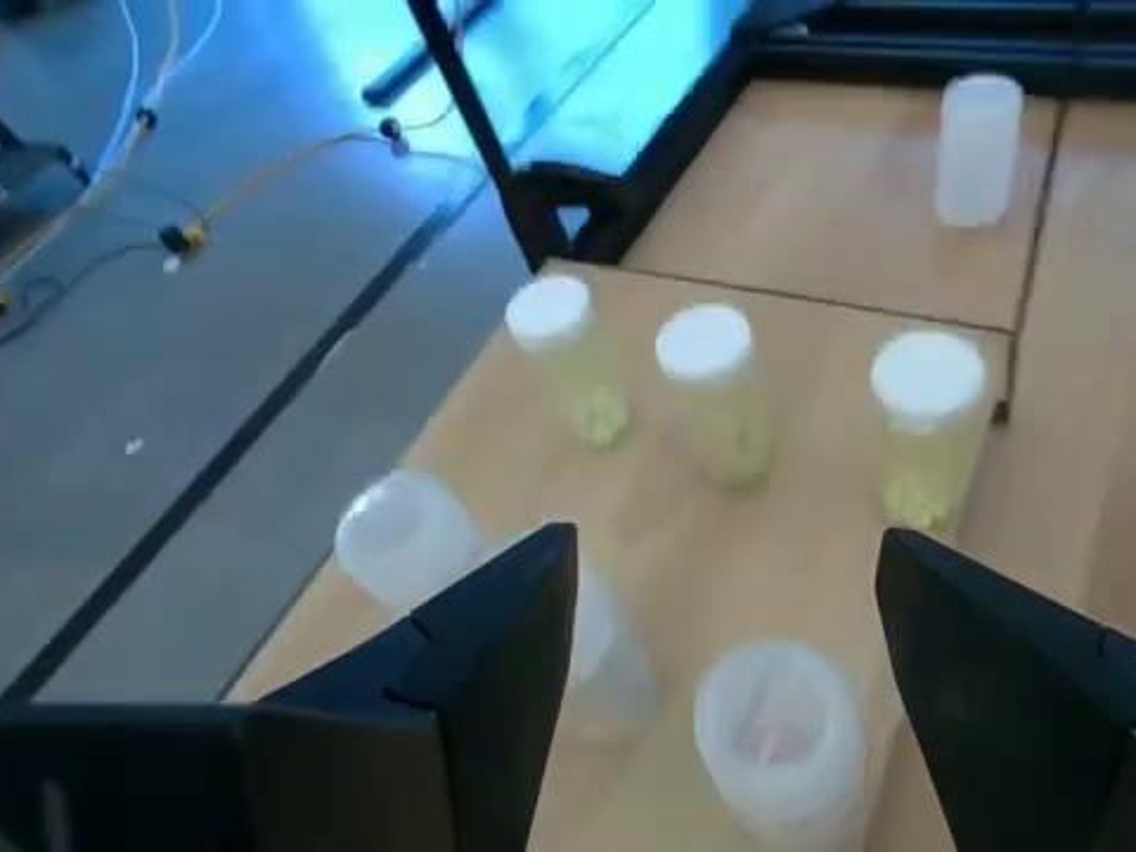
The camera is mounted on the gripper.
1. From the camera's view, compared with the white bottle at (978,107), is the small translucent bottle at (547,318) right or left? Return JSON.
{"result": "left"}
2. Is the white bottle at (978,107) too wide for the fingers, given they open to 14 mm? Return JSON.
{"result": true}
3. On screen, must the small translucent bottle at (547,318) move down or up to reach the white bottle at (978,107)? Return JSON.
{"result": "up"}
